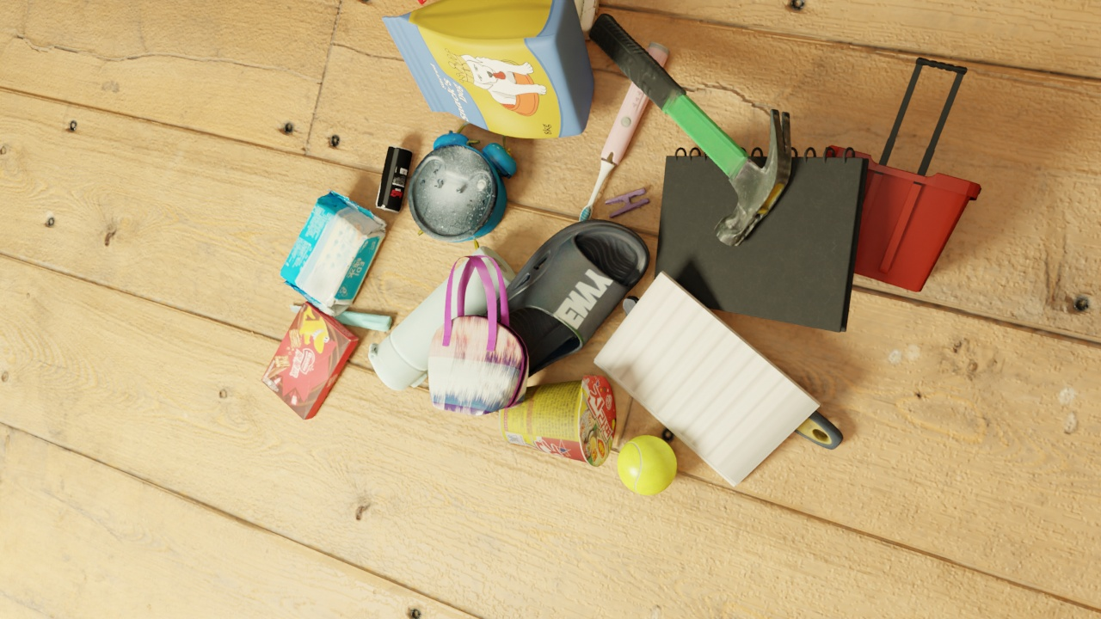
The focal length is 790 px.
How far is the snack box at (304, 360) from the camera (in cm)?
103.5
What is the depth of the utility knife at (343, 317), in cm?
103.4
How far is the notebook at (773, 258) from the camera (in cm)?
80.6
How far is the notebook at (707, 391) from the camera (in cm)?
85.3
